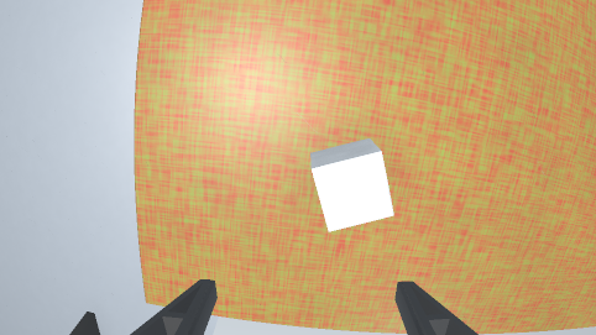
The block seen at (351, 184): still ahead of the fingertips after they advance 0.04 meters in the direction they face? yes
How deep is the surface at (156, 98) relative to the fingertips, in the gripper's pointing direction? Along the gripper's pointing direction, the surface at (156, 98) lies ahead of the fingertips by 0.150 meters.
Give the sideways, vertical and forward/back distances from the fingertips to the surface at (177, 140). Measured from the fingertips in the gripper frame, the surface at (177, 140) lies 0.098 meters left, 0.028 meters up and 0.151 meters forward.
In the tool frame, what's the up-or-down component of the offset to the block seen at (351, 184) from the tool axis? For the arm to point straight at the block seen at (351, 184), its up/down shift in the gripper's own frame is 0.005 meters up.
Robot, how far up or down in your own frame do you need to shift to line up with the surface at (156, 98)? In the wrist camera image, the vertical offset of the surface at (156, 98) from the gripper's pointing line is 0.061 meters up.
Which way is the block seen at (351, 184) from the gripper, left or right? The block seen at (351, 184) lies to the gripper's right.
